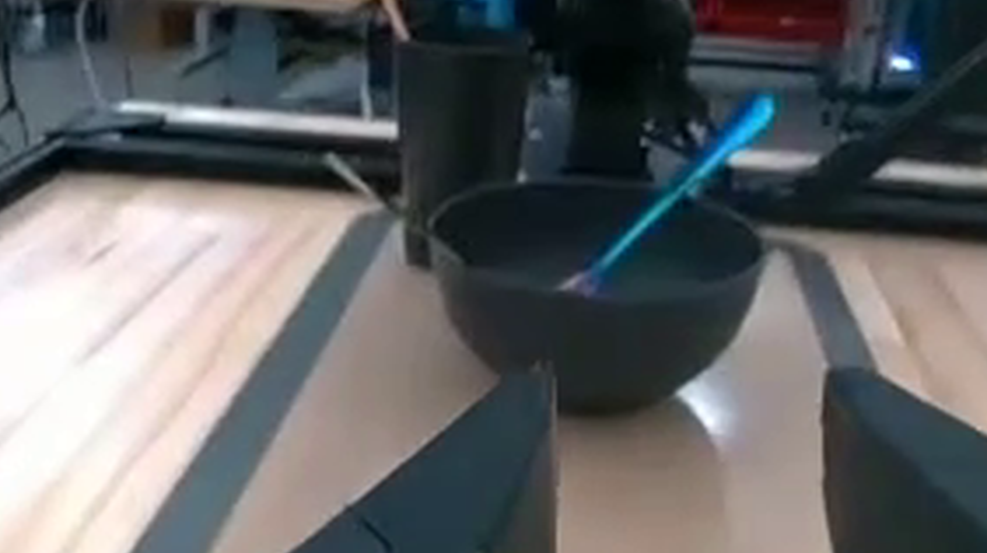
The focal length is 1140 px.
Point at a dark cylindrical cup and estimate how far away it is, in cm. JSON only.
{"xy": [463, 64], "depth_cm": 58.8}
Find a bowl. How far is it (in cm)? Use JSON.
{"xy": [628, 341], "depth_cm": 44.8}
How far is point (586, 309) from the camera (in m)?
0.440
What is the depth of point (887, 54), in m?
4.594
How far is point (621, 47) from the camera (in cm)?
71.5
